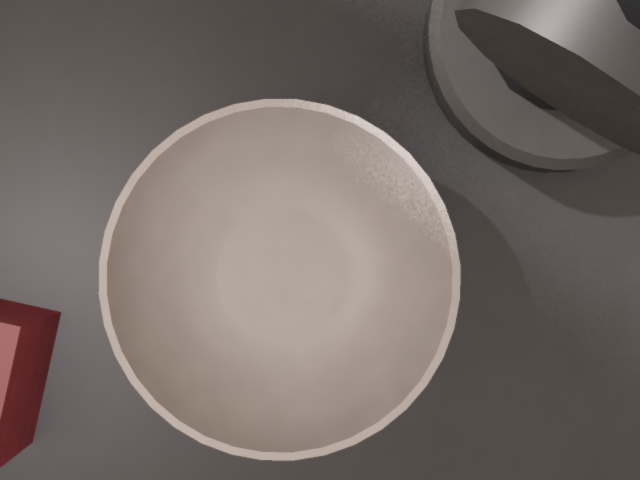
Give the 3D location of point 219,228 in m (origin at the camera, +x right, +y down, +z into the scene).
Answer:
(-0.040, -0.005, 0.496)

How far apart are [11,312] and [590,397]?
0.755ft

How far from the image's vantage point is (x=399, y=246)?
48.8 centimetres

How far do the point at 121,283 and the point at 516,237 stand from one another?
158 millimetres

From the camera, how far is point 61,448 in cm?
50.2

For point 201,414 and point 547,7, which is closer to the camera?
point 547,7

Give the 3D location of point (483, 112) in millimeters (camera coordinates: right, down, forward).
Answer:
(61, -48, 465)

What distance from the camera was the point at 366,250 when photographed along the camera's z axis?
496mm

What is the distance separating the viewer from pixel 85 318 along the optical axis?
50.1 cm

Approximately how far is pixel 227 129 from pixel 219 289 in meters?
0.067

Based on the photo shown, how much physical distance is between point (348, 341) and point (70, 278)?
11.5 centimetres

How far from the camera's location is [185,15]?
1.638 feet

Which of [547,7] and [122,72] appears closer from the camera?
[547,7]

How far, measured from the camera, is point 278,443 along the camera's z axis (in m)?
0.469

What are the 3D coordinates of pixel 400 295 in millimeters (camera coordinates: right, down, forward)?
(32, 22, 489)

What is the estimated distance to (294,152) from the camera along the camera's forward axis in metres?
0.486

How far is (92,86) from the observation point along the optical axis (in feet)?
1.640

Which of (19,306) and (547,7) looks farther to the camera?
(19,306)

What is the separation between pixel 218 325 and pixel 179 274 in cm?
2.6

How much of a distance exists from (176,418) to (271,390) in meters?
0.046

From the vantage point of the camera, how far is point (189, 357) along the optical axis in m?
0.488
